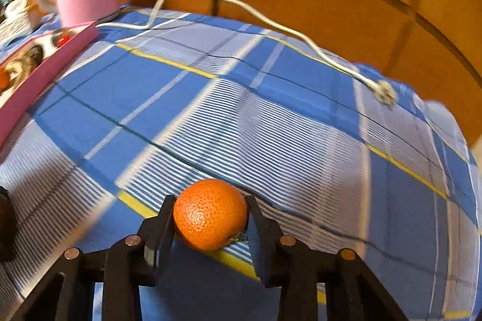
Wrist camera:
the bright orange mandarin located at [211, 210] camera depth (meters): 0.090
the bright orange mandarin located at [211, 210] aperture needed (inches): 1.4
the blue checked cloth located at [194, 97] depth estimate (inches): 7.8
